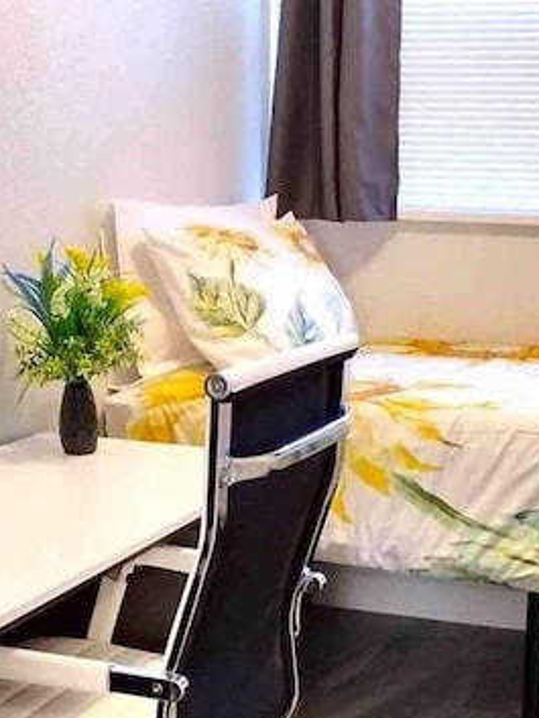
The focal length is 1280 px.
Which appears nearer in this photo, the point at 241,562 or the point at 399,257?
the point at 241,562

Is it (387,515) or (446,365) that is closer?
(387,515)

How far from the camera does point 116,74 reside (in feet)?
10.1

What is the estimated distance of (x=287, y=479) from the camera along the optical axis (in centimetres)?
171

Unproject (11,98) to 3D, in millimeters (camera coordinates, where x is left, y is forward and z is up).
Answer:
(500, 2641, 502)

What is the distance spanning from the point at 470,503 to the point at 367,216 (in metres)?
1.30

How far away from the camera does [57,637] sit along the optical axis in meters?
2.22

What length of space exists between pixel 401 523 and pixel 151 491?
0.71 meters

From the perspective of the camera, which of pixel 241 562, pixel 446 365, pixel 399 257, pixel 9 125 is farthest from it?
pixel 399 257

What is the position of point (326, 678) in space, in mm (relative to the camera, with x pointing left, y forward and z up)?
(-148, 3304, -840)

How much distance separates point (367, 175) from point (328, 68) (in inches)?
12.2

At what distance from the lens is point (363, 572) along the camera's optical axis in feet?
12.1

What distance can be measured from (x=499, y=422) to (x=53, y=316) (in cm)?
92

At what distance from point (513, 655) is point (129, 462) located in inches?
60.7

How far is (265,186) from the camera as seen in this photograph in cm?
389

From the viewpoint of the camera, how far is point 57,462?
241 cm

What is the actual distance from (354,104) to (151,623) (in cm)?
188

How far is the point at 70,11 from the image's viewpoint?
2.85m

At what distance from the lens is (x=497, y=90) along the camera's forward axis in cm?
372

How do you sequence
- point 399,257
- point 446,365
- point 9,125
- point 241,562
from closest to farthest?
point 241,562 → point 9,125 → point 446,365 → point 399,257

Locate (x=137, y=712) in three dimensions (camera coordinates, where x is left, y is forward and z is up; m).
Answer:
(0.19, 1.84, -0.52)

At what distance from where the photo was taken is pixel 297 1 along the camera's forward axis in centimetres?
373

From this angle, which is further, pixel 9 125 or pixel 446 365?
pixel 446 365
